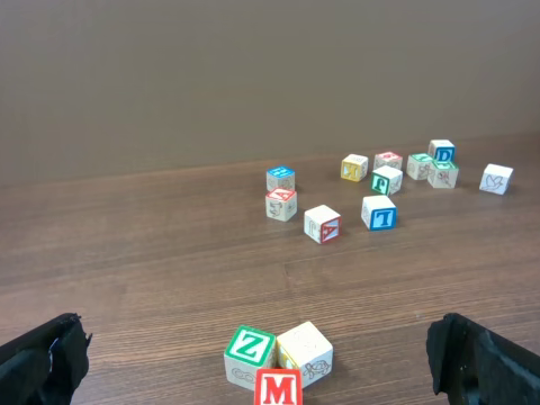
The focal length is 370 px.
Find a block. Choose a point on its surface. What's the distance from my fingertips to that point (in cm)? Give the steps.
Where the fingertips would meet: at (260, 332), depth ≈ 9.5 cm
Block: at (304, 348), depth ≈ 25.8 cm
Forward = object depth - fingertip depth = 25.8 - 9.5 = 16.3 cm
Right of the fingertips ≈ 2.9 cm
Down from the fingertips ≈ 6.9 cm
Straight-line distance = √(forward² + right² + down²) = √(16.3² + 2.9² + 6.9²) = 17.9 cm
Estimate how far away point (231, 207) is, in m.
0.490
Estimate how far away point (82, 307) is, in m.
0.343
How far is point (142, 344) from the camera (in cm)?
30.4
